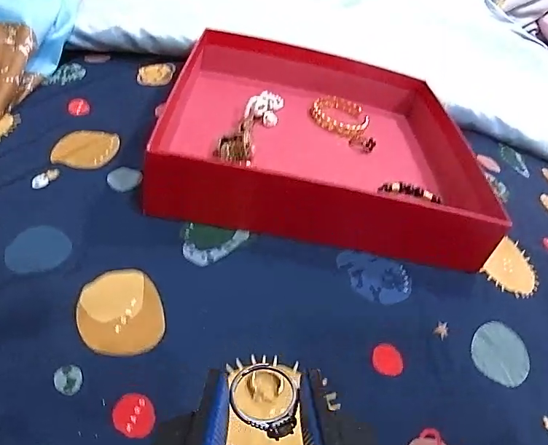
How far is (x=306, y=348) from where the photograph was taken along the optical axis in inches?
8.99

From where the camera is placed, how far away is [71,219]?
0.836ft

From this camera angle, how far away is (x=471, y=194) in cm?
33.0

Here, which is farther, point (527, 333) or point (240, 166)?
point (527, 333)

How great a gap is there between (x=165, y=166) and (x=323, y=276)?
0.113 meters

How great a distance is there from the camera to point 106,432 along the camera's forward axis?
0.555 ft

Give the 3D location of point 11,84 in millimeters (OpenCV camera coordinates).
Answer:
(-225, -126, 329)

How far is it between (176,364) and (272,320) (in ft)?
0.190

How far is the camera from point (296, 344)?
9.01 inches

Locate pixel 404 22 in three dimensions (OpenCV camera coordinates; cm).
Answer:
(22.6, -35.3, 70.8)

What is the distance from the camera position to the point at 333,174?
1.166ft

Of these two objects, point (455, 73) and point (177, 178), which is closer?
point (177, 178)

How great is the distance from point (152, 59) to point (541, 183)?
0.466 m

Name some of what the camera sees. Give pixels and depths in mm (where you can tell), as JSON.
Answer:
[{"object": "gold bangle", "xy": [339, 114]}, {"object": "red tray", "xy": [306, 214], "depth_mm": 270}, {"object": "dark stone", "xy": [281, 427], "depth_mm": 193}, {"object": "dark bracelet", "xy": [409, 191]}]

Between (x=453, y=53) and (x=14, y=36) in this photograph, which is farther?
(x=453, y=53)

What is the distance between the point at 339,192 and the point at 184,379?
0.135 meters

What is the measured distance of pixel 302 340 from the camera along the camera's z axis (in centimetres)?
23.2

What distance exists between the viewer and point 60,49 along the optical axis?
0.401 meters
